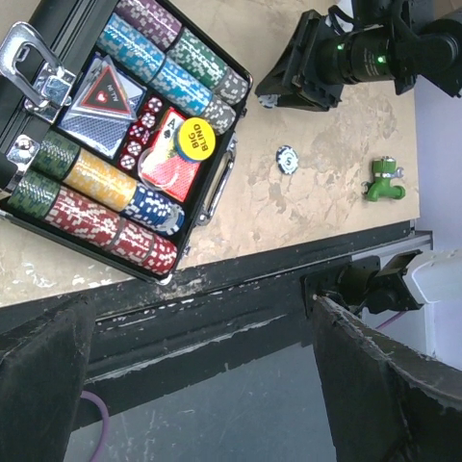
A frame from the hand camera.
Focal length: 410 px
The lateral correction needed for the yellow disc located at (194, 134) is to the left.
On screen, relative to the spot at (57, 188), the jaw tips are lower.
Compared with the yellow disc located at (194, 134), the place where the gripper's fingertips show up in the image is lower.
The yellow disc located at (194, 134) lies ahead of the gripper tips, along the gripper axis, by 33.2 centimetres.
